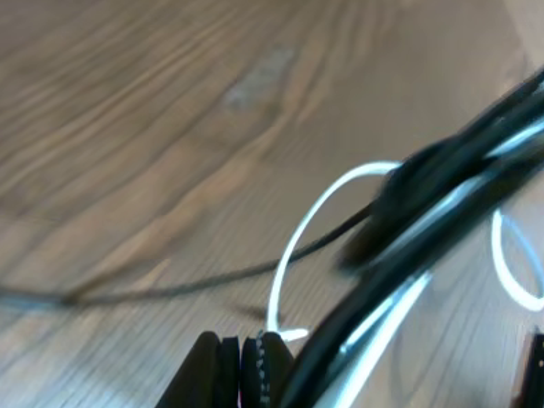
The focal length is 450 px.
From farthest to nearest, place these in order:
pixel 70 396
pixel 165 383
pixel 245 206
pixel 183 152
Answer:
pixel 245 206 → pixel 183 152 → pixel 165 383 → pixel 70 396

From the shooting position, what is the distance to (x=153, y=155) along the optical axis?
244 mm

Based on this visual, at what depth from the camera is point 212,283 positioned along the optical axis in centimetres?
25.7

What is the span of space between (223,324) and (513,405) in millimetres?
371

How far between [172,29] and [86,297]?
0.537 ft

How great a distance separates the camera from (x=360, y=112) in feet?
1.250

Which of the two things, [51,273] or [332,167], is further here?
[332,167]

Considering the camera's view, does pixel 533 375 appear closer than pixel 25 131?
No

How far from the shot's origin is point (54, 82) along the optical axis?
21.4cm

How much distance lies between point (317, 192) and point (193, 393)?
26.9 cm

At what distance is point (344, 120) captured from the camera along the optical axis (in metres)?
0.365

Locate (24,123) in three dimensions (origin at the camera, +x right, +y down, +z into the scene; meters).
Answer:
(-0.117, -0.038, 0.201)

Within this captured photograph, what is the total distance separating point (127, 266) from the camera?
224 millimetres

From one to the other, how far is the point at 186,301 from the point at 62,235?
76 mm

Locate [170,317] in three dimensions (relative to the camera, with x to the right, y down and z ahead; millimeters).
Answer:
(-55, 61, 236)

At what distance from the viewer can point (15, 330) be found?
186 mm

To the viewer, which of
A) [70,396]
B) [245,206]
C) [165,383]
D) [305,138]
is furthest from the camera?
[305,138]

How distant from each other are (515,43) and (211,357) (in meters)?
0.734

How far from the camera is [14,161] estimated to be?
19.6 cm

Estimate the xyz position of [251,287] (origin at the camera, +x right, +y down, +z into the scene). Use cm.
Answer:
(-1.3, 5.1, 27.6)

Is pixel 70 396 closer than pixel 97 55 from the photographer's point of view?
Yes

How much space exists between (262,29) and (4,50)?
17.6 cm

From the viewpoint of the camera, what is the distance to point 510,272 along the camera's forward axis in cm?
51.9
